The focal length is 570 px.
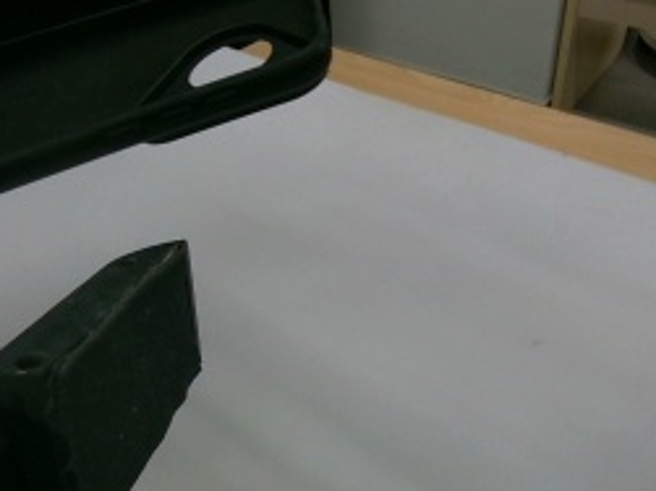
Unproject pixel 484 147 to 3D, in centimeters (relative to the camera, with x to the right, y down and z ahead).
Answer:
(12.3, -7.7, 43.2)

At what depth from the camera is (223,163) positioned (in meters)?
0.45

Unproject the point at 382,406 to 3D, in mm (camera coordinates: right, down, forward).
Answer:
(28, 79, 278)

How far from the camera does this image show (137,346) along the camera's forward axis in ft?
0.26

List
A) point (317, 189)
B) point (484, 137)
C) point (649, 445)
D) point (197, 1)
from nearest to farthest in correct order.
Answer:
point (197, 1) → point (649, 445) → point (317, 189) → point (484, 137)

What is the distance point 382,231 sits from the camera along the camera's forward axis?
0.37 meters

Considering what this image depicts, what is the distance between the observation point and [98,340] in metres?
0.07

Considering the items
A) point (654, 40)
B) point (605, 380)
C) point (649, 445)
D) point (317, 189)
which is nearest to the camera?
point (649, 445)

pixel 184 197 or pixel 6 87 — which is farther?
pixel 184 197

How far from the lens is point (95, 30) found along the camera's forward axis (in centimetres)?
21.5

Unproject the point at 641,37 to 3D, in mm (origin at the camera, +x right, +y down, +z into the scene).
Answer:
(1124, -746, 1897)

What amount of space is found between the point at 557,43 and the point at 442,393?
137.4cm

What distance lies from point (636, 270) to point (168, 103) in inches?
11.17

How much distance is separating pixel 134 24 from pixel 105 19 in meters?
0.01

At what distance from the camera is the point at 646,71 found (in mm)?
1732

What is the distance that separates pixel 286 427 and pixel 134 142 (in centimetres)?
16.1

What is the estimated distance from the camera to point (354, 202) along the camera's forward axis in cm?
39.9

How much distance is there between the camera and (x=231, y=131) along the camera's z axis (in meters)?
0.48

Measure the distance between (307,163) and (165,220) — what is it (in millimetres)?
112

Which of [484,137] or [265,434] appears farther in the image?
[484,137]

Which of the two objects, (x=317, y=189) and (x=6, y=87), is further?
(x=317, y=189)

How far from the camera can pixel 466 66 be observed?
1610 mm

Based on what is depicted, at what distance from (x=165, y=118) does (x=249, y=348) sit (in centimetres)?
17.1
